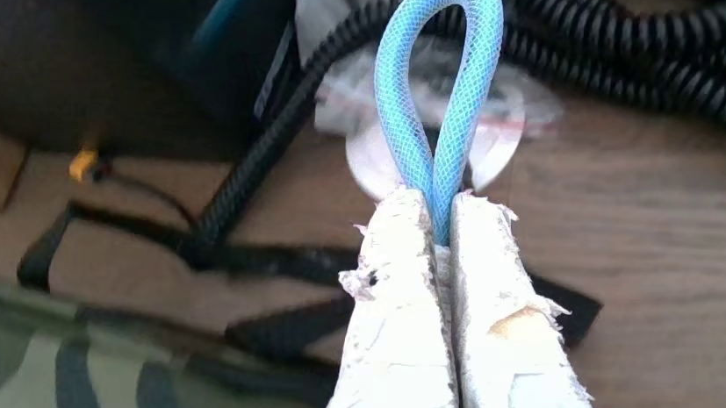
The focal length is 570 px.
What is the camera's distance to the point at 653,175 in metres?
0.313

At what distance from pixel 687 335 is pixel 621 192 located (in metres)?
0.086

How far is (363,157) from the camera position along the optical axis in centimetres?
39.3

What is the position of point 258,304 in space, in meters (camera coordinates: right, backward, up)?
(-0.070, -0.380, -0.068)

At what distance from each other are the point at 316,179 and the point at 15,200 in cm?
29.8

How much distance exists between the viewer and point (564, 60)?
0.335m

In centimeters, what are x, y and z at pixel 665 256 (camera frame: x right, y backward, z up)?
(16.3, -29.5, -2.8)

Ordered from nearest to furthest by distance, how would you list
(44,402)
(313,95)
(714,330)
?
(44,402) < (714,330) < (313,95)

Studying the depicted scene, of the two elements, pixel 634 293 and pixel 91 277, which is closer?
pixel 634 293

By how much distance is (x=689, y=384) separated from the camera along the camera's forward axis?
0.882 ft

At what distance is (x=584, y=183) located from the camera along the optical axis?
327 millimetres

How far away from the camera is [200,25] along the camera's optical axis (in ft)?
1.101

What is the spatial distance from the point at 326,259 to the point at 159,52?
15.4cm

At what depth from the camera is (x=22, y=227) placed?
0.501 meters

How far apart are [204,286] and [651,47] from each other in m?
0.317

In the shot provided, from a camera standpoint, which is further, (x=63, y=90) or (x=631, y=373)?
(x=63, y=90)

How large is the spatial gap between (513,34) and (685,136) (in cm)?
11.5

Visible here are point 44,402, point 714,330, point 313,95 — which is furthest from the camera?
point 313,95

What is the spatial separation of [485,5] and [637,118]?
0.780ft

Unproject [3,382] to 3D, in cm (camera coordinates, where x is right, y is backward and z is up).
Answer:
(-12.9, -20.3, -6.4)

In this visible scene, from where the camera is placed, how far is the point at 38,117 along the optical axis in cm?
44.6

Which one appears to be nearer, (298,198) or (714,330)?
(714,330)

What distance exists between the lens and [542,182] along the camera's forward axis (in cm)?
33.7
